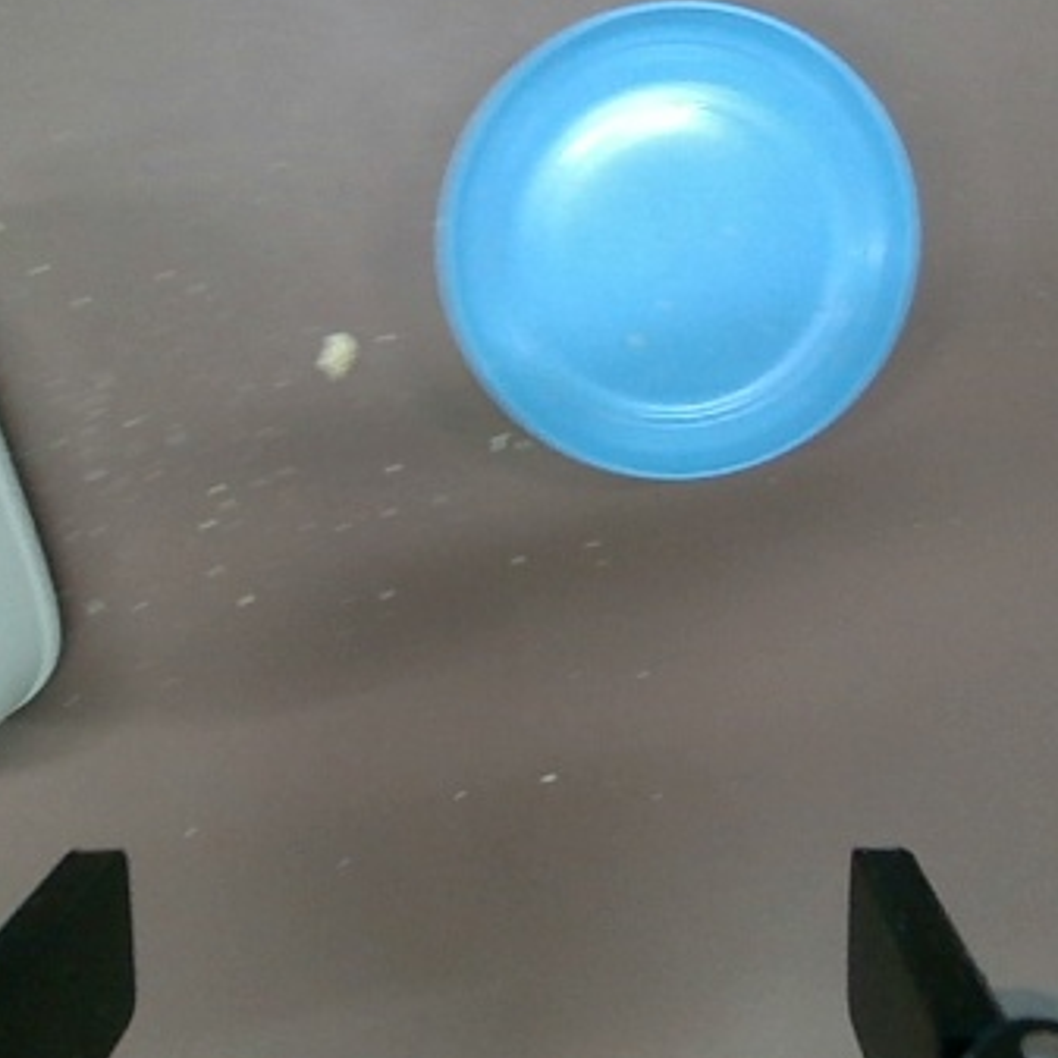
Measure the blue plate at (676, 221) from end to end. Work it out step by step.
Physical size ≈ 20.1 cm
Edges: (507, 410), (849, 68)
Apparent size = sqrt((849 - 507)^2 + (410 - 68)^2) = 484 px
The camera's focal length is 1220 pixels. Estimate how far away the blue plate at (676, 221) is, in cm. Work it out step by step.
Distance from the camera = focal length * physical size / apparent size = 1220 * 20.1 / 484 = 50.7 cm
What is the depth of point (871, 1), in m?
0.51
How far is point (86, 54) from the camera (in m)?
0.51
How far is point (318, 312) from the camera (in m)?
0.54
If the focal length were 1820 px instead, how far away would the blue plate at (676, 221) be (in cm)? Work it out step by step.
Distance from the camera = focal length * physical size / apparent size = 1820 * 20.1 / 484 = 75.6 cm
